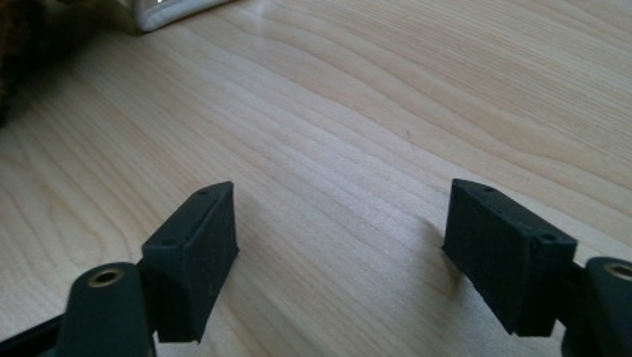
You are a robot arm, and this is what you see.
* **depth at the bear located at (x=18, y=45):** 138 millimeters
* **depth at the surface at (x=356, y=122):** 132 millimeters
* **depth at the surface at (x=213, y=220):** 76 millimeters
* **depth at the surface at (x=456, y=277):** 103 millimeters
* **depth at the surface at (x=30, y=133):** 127 millimeters
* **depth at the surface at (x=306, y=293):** 99 millimeters
